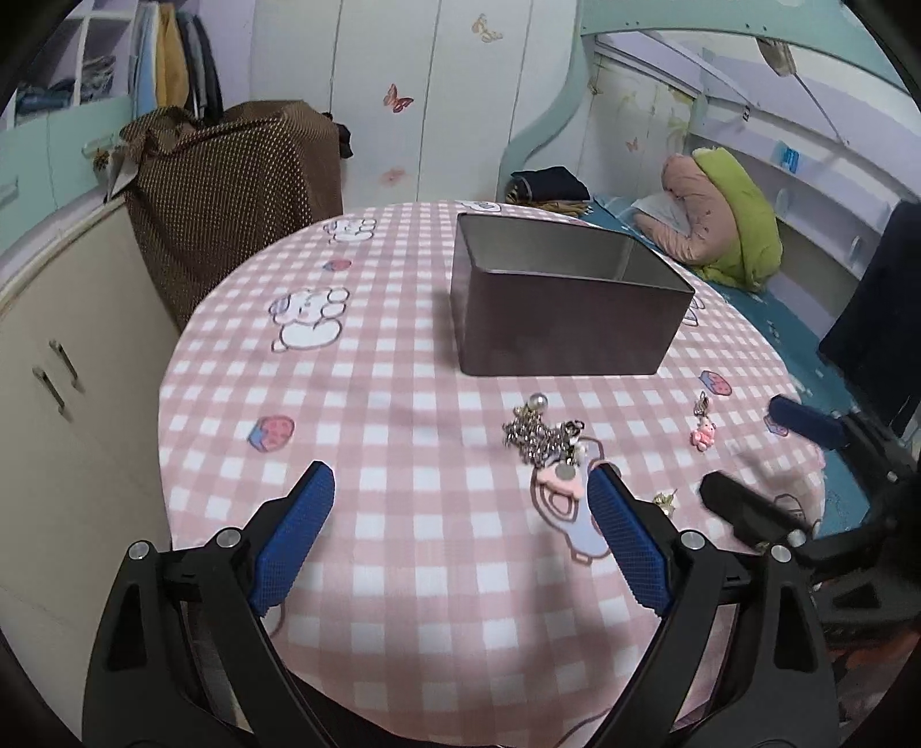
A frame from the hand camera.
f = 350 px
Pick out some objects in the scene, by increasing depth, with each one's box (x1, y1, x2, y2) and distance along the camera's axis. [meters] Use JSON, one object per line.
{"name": "small gold charm", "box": [653, 490, 676, 518], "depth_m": 0.148}
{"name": "pink charm", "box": [536, 462, 585, 499], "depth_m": 0.153}
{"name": "silver chain keychain", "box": [503, 393, 585, 470], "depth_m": 0.171}
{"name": "gray rectangular box", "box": [450, 214, 694, 376], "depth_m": 0.173}
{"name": "pink charm", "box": [690, 416, 716, 452], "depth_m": 0.175}
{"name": "brown dotted cloth", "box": [121, 101, 342, 329], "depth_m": 0.575}
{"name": "folded dark clothing", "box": [323, 112, 353, 159], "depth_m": 1.110}
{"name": "folded dark clothing", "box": [508, 166, 591, 203], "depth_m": 1.305}

